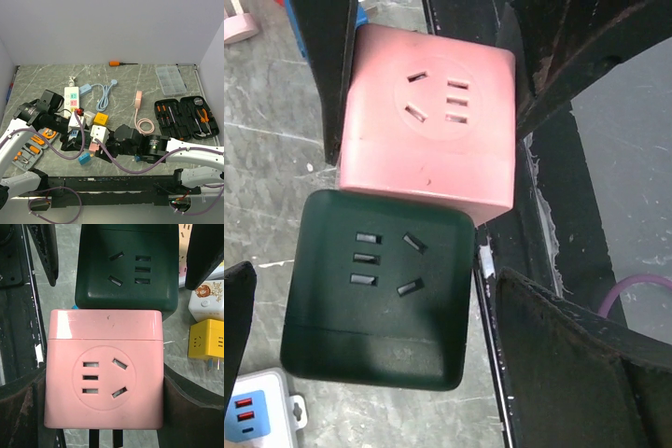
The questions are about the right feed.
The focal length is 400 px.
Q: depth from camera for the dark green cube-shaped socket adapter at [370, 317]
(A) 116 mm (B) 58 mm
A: (A)
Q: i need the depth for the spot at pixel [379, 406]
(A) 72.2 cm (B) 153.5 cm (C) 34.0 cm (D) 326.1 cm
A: (C)
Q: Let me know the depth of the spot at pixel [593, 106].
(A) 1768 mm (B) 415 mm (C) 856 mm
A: (B)
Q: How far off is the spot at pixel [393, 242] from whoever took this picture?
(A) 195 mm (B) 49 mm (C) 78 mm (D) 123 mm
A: (D)
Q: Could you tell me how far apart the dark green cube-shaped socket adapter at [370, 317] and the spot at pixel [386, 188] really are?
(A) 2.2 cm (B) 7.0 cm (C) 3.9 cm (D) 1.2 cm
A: (C)
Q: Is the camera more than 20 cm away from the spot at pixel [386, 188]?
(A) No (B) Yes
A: (A)
